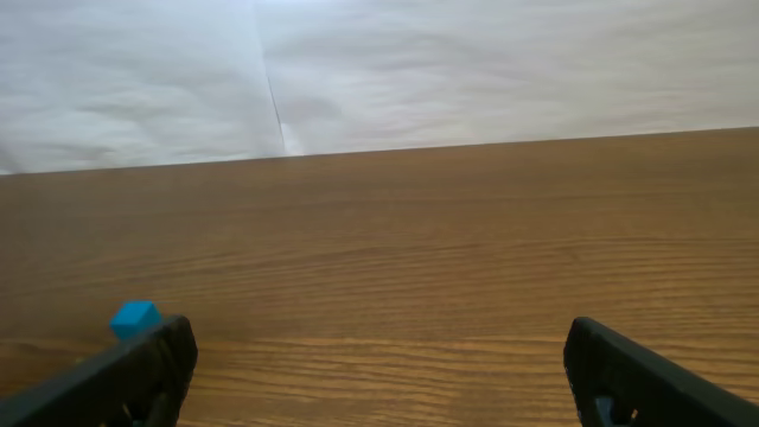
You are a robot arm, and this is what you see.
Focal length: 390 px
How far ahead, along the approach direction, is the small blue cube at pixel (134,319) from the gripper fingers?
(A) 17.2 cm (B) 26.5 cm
A
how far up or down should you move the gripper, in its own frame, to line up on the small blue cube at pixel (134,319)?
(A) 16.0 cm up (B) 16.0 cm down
B
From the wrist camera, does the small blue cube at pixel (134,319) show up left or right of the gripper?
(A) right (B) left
B
